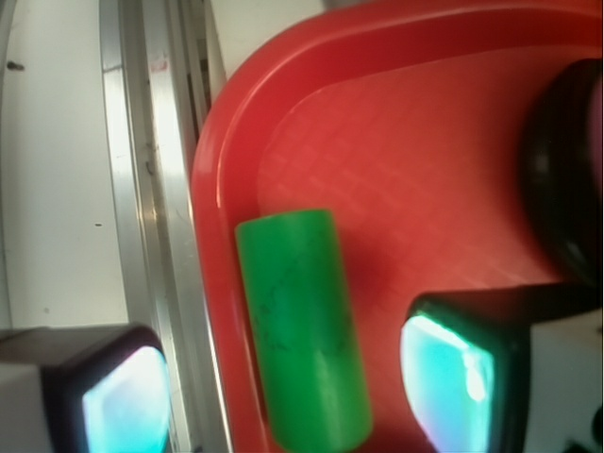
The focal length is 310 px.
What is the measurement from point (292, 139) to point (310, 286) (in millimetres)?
57

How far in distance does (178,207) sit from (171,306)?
0.115 feet

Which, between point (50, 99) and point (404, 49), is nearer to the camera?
point (404, 49)

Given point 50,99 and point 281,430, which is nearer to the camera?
point 281,430

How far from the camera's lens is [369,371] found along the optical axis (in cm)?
10.3

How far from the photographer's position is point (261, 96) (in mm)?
105

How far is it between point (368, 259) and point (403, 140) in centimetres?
4.4

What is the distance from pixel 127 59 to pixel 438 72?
12.0 centimetres

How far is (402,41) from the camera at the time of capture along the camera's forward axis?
10.1 cm

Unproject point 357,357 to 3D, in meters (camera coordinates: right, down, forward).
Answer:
(0.020, 0.036, 0.088)

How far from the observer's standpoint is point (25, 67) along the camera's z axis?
0.138 m

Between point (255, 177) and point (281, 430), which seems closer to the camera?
point (281, 430)

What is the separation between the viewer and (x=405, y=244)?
10.5cm

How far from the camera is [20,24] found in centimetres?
14.0

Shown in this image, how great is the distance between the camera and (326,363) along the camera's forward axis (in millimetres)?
83

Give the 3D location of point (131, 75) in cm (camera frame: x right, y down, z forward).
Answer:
(-6.2, -6.2, 11.9)

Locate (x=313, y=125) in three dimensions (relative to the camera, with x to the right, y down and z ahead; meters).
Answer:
(0.010, -0.038, 0.113)

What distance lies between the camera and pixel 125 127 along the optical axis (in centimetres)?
11.6

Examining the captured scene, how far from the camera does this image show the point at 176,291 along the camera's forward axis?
0.107 m

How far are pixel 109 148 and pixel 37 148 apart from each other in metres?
0.048

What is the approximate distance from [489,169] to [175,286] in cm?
11.7
